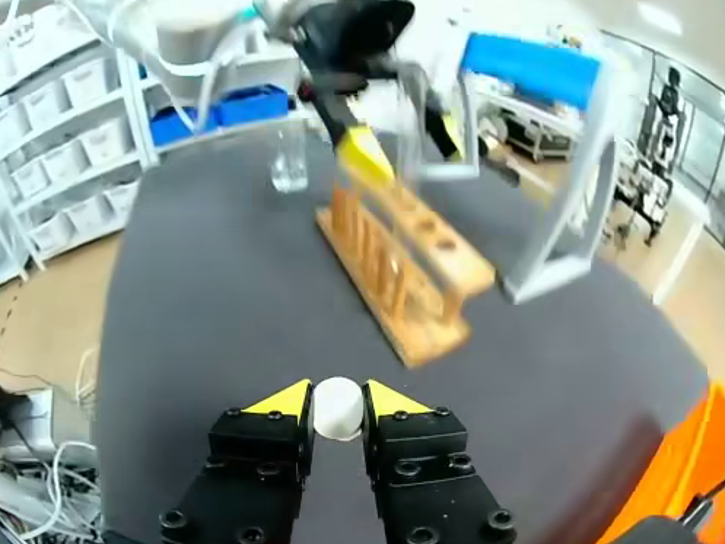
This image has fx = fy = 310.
The z-distance from the camera to the white stopper at pixel (337, 409) is 111 millimetres.
The distance between the lens and the spot at pixel (468, 311) is 301 millimetres.
From where the picture was taken, the spot at pixel (531, 158) is about 2829 millimetres away.
